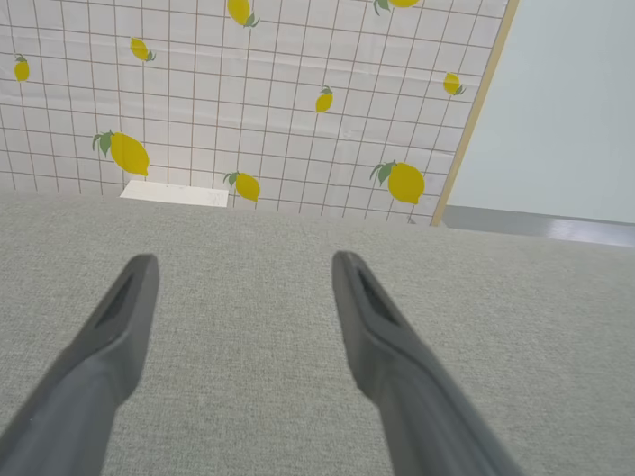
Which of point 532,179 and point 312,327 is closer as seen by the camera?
point 312,327

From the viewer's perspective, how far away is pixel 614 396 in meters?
0.299

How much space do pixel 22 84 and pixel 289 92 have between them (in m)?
0.513

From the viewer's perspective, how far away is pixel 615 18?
102.6cm

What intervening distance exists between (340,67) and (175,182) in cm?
39.4

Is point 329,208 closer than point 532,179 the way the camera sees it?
Yes

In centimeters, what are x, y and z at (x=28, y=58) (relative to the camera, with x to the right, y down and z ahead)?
(-53.1, -33.8, 73.5)

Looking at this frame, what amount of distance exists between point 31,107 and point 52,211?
57.3 centimetres

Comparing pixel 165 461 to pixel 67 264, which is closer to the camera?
pixel 165 461

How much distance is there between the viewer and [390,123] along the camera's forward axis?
35.28 inches

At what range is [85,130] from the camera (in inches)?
32.28

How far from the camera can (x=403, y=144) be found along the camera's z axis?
921 millimetres

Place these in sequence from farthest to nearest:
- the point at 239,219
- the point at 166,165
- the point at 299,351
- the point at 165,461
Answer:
the point at 166,165 → the point at 239,219 → the point at 299,351 → the point at 165,461

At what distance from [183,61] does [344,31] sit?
29.0 centimetres

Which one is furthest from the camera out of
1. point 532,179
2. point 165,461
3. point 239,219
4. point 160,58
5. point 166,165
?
point 532,179

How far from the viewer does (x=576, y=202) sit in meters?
1.253

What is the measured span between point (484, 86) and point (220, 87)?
0.483 metres

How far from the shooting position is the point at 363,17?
31.14 inches

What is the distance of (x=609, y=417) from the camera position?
28.4cm

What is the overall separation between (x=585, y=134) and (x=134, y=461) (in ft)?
4.049

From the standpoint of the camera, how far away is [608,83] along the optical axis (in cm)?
109.7

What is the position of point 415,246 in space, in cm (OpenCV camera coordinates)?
(8.3, 0.7, 41.5)

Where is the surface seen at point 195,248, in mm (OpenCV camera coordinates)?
(-98, 8, 348)
